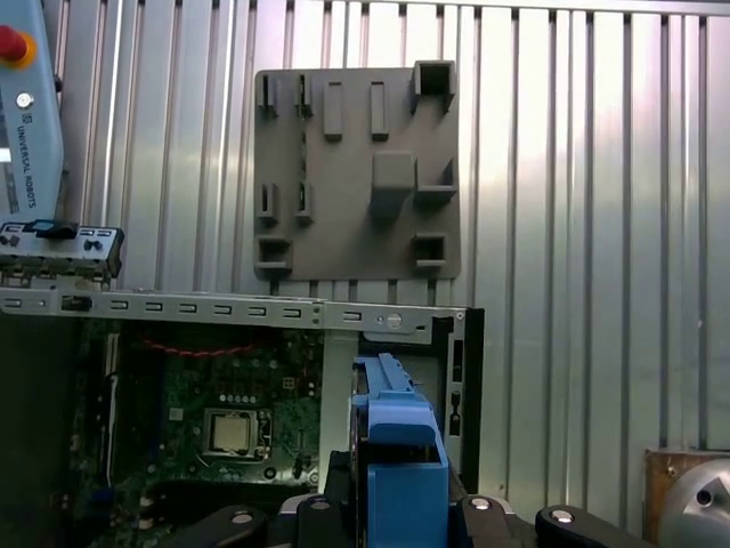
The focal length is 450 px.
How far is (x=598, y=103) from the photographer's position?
469 mm

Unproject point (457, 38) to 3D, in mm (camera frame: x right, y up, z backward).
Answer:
(97, 254, -472)

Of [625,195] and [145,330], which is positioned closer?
[145,330]

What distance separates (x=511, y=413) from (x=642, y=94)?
14.21 inches

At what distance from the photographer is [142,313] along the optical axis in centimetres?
28.2

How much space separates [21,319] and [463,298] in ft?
1.254

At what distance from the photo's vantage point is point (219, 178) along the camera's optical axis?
1.512ft

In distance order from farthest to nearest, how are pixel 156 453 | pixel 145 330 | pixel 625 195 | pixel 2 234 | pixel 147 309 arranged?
pixel 625 195
pixel 156 453
pixel 145 330
pixel 2 234
pixel 147 309

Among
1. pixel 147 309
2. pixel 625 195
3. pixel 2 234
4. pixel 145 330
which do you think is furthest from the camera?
pixel 625 195

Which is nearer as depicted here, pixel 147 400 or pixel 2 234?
pixel 2 234

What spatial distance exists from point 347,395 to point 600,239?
324mm

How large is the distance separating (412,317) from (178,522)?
31.7 centimetres

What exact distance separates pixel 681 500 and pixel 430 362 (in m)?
0.321

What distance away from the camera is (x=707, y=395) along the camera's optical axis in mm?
453

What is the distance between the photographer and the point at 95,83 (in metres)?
0.467

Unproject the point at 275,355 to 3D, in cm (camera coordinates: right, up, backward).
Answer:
(-8.6, -7.3, -43.3)

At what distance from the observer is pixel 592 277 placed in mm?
458

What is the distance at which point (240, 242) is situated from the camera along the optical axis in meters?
0.457

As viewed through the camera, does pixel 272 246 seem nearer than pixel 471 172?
Yes

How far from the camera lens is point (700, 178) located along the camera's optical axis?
1.526 feet

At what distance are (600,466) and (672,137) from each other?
34.7cm

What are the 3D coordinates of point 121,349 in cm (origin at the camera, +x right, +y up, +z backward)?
(-20.0, -5.8, -36.7)

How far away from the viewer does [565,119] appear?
1.535 feet
